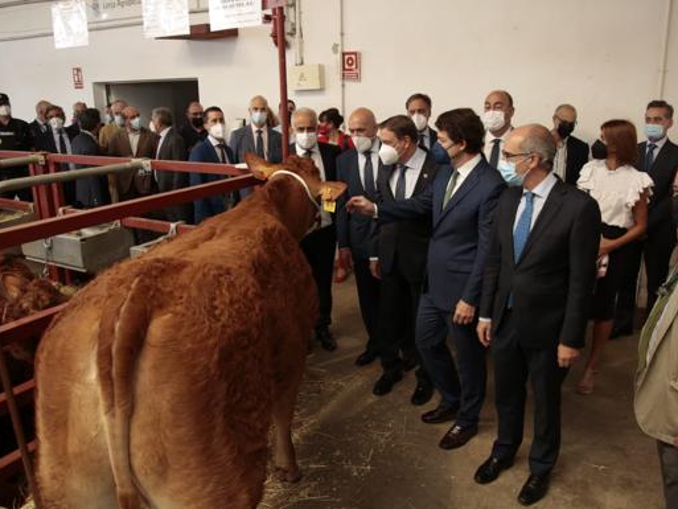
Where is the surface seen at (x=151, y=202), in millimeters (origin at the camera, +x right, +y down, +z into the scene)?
(-835, -230, 2529)

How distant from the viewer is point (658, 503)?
105 inches

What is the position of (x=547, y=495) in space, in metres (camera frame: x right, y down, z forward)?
(1.04, 1.20, 2.74)

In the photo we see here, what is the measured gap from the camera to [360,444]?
10.4 feet

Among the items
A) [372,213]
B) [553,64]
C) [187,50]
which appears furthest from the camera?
[187,50]

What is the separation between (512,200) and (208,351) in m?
1.67

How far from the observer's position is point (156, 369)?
5.08 feet

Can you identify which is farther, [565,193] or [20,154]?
[20,154]

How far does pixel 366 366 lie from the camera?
414 cm

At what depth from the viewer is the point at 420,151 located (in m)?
3.51

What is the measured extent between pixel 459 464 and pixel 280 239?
161cm

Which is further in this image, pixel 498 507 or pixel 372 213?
pixel 372 213

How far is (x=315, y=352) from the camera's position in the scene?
440 centimetres

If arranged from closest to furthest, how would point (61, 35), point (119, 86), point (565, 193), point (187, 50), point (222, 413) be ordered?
point (222, 413) < point (565, 193) < point (61, 35) < point (187, 50) < point (119, 86)

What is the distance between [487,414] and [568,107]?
307 centimetres

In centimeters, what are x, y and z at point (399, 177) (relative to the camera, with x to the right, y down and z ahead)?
(38, -48, 351)

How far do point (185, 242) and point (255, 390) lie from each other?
615 millimetres

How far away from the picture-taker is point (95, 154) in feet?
20.6

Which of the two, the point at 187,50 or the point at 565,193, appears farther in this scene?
the point at 187,50

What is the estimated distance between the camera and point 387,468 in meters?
2.97

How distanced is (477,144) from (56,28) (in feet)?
11.1

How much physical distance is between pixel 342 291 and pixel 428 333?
266 cm

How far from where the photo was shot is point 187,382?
61.5 inches
